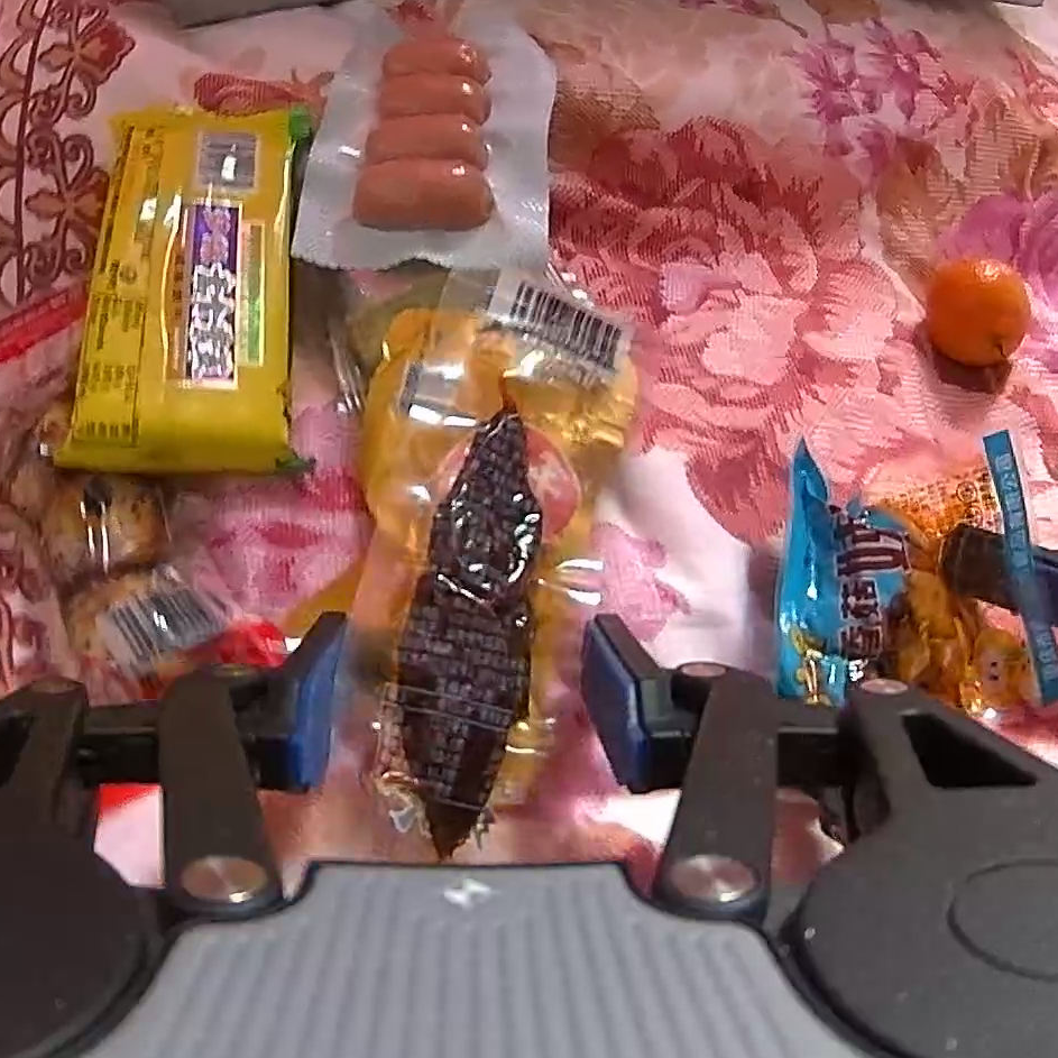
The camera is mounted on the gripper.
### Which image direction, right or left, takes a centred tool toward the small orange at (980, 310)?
right

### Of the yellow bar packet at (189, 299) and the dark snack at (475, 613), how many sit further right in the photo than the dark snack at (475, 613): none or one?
none

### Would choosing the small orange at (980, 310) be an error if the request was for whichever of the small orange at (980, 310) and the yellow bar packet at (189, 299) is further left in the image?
yes

